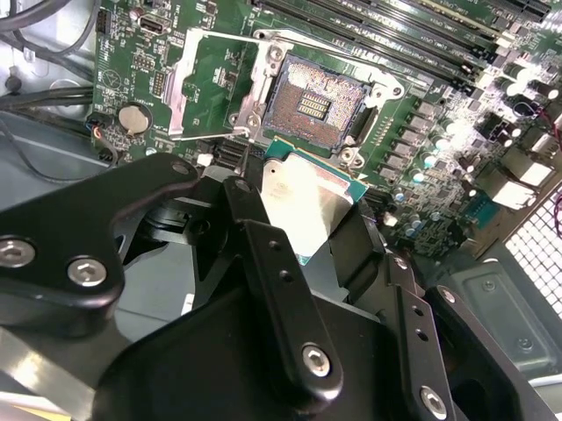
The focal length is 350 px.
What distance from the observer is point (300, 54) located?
0.21m

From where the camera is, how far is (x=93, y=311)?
2.39 inches

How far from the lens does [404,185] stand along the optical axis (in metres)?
0.27

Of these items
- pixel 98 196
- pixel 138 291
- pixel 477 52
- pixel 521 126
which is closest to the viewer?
pixel 98 196

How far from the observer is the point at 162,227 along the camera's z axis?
0.356 feet

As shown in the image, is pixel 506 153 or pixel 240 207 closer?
pixel 240 207

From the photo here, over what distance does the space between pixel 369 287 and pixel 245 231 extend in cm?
5.4

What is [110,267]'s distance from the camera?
6.7 cm

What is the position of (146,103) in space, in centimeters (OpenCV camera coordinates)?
(-9.1, -7.2, 23.6)

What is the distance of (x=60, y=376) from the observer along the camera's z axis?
0.193 ft

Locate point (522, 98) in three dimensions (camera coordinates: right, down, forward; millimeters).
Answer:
(158, -71, 224)

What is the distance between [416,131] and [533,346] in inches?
5.78

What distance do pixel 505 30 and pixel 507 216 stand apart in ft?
0.42

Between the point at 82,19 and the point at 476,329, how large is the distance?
10.67 inches

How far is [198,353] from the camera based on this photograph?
0.07 meters

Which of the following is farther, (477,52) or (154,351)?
(477,52)

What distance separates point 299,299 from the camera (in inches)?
3.03
